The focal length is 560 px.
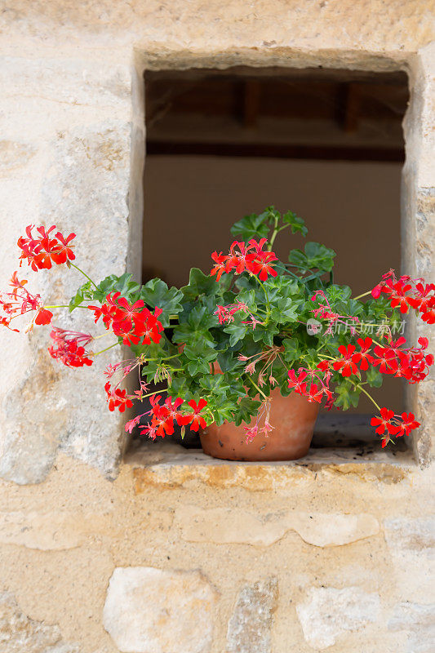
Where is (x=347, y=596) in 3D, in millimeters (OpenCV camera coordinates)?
(287, 596, 1241)

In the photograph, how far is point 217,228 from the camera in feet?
18.6

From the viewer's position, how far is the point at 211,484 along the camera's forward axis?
1.27 m

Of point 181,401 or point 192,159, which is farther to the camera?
point 192,159

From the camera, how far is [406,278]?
1.15 meters

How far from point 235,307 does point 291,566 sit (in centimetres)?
60

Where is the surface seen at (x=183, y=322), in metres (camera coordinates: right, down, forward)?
(-0.08, -0.01, 1.23)

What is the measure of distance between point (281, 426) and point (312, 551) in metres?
0.28

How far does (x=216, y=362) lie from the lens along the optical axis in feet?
4.11

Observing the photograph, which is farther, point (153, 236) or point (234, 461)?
point (153, 236)

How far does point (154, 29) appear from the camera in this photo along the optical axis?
136 centimetres

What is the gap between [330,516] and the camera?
1.27 m

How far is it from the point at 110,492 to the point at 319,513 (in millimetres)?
474

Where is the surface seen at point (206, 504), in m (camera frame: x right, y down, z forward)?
(-0.03, 0.40, 1.27)

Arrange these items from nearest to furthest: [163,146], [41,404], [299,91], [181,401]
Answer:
[181,401], [41,404], [299,91], [163,146]

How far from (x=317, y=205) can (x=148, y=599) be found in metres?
4.85

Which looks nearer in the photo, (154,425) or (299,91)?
(154,425)

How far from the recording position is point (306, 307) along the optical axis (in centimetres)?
117

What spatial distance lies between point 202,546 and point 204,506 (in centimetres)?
9

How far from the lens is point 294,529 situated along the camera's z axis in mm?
1265

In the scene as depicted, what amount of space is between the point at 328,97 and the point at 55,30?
3.58 m

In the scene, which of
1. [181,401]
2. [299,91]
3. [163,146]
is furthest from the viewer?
[163,146]

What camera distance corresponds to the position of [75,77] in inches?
53.4
